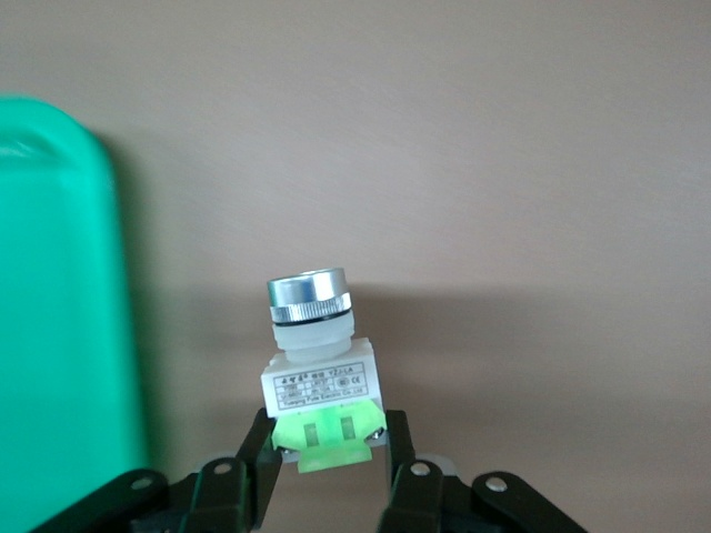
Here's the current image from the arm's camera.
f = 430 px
Query: Looking at this photo, would you say the green button at (320, 372) is nearer to the camera than pixel (511, 139)? Yes or no?
Result: Yes
Query: What's the depth to pixel (99, 231) (centimetres)? Digits only.
Result: 19.0
Query: What is the distance between the camera and pixel (529, 320) (centimetres)? Digits only.
Result: 22.3
Query: How far does the camera sit from pixel (276, 140) (centimetres)? Digits only.
Result: 21.6
Query: Is pixel (30, 482) in excess of 50 cm from the lens? Yes or no?
Result: No
